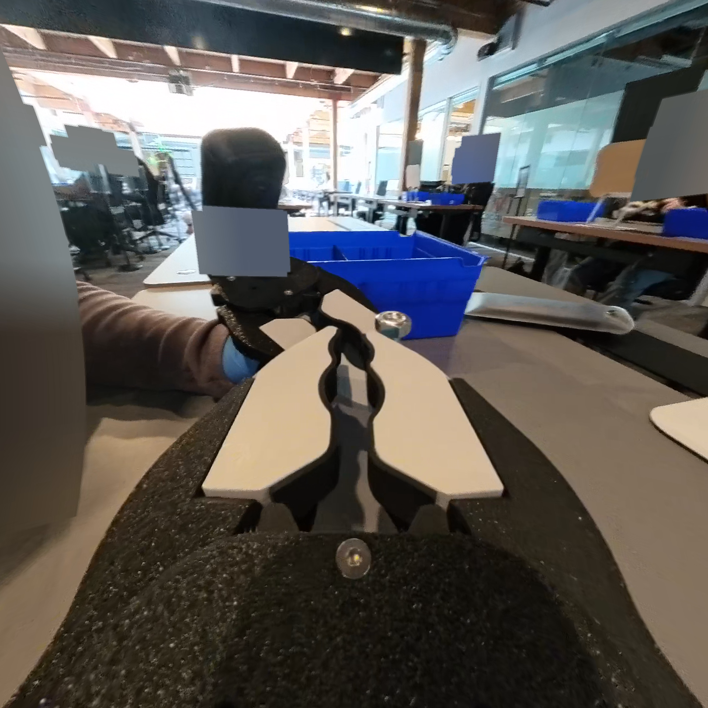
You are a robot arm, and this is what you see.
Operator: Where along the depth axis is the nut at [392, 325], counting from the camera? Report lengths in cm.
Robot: 15.4 centimetres
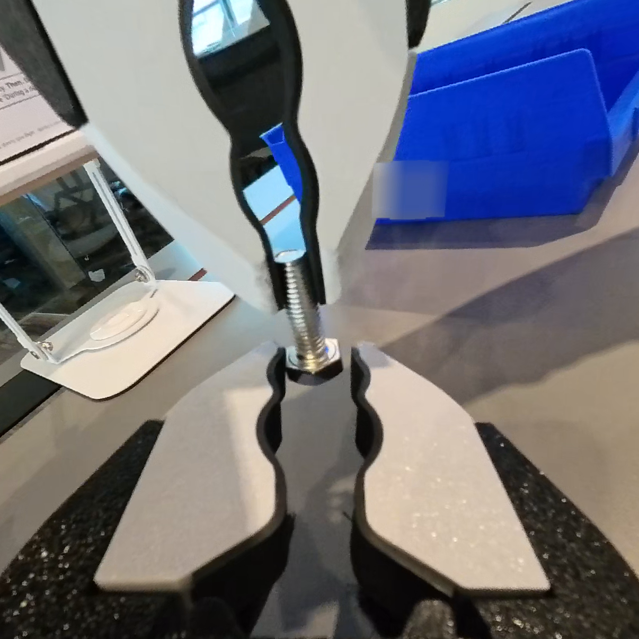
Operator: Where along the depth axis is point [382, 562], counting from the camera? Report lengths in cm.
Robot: 6.5 centimetres
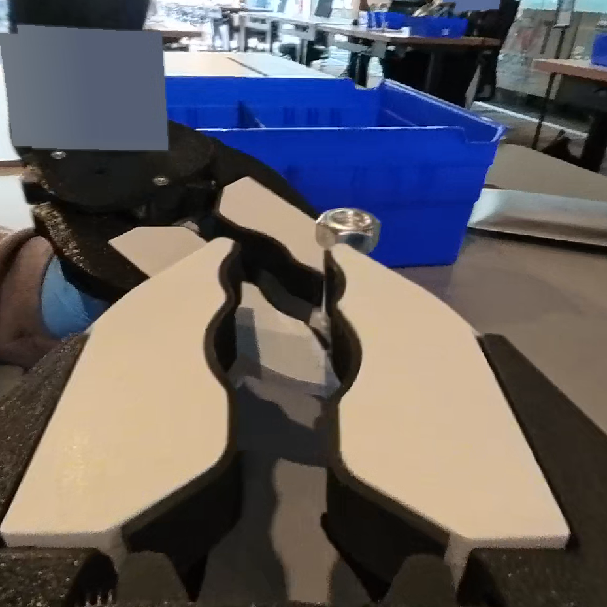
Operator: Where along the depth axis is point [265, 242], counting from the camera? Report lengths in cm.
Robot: 19.5 centimetres
